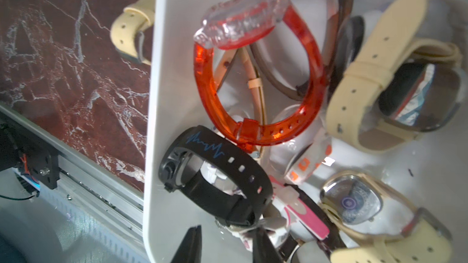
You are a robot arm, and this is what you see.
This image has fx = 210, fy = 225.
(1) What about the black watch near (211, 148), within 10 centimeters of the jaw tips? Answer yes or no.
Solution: yes
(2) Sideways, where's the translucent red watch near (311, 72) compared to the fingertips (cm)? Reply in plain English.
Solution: Laterally, the translucent red watch near (311, 72) lies away from the gripper tips by 4 centimeters right.
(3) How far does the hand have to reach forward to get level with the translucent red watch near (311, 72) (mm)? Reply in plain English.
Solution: In the gripper's forward direction, the gap from the tips to the translucent red watch near (311, 72) measures 42 millimeters.
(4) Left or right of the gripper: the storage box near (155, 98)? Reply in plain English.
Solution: To grasp the storage box near (155, 98), the jaws have to slide left.
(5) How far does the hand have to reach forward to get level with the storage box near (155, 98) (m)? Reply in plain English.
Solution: The axial distance from the jaws to the storage box near (155, 98) is 0.04 meters.
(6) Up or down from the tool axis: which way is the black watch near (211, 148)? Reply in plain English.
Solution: In the gripper's frame, pointing straight at the black watch near (211, 148) requires the gripper to move up.
